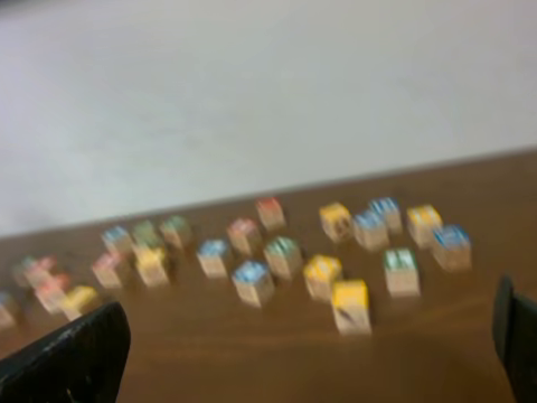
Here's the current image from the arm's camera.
(1) In OpenGL-style texture coordinates with v = 0 at the bottom of the image, which has the smaller v, the yellow cube at (336,218) or the yellow-topped cube at (348,290)?
Solution: the yellow-topped cube
(2) If you read the image row by row starting at the bottom edge, which of the yellow cube at (336,218) or the yellow-topped cube at (348,290) comes up first?
Solution: the yellow-topped cube
